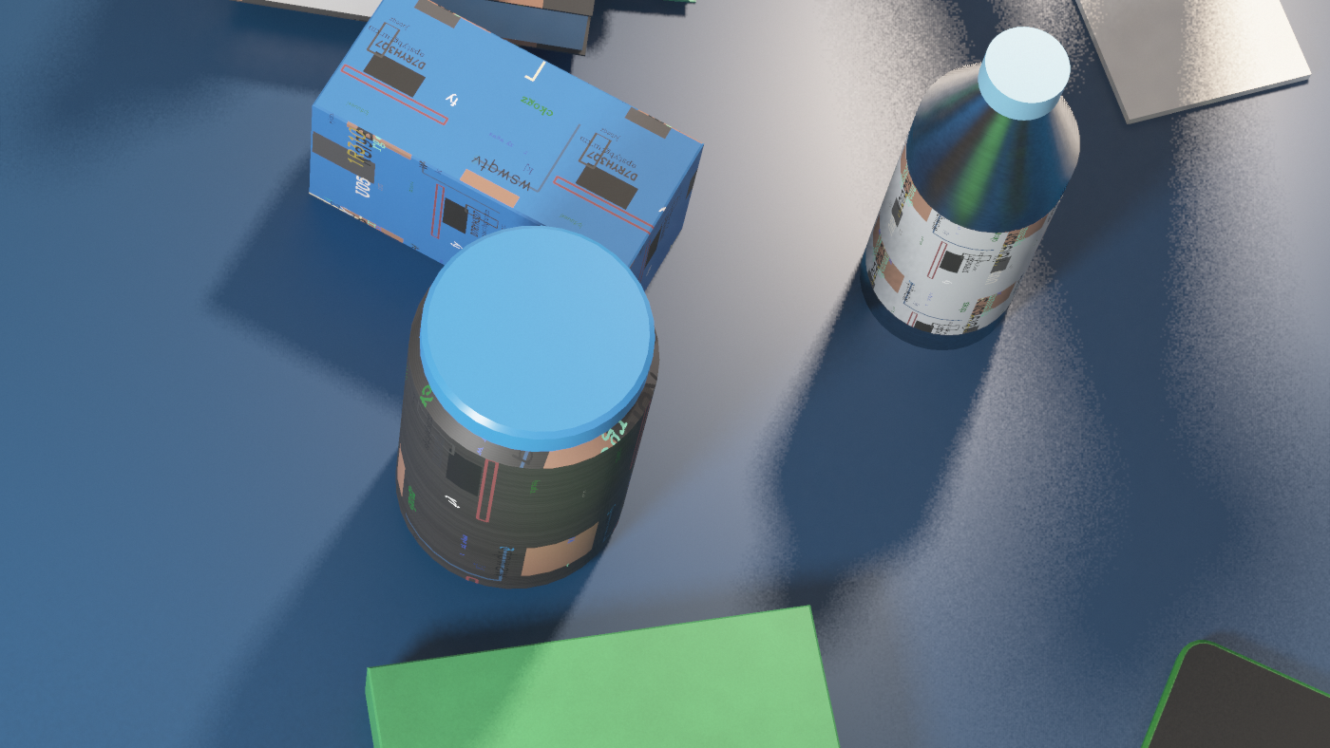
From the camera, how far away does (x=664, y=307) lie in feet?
4.453

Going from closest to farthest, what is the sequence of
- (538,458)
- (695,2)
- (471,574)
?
(538,458), (471,574), (695,2)

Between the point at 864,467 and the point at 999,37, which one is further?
the point at 864,467

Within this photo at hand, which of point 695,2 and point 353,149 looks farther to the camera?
point 695,2

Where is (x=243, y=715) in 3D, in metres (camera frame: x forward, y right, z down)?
(1.274, -0.154, 0.125)

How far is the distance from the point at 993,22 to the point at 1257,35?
109 millimetres

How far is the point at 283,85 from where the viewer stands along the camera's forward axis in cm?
137.8

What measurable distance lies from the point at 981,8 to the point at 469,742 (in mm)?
388

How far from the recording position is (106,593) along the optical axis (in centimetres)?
128.7

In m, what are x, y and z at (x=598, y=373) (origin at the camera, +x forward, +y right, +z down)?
(1.183, -0.023, 0.000)

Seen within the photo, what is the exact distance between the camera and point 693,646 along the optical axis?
127.2 cm

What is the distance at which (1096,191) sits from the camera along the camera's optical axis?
1.398m

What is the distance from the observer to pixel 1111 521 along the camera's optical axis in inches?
52.82

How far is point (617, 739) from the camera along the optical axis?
4.116ft

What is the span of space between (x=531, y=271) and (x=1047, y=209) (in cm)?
19.8

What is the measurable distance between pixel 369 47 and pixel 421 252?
0.092m

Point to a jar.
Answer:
(524,405)

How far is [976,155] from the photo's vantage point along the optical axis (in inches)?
48.70
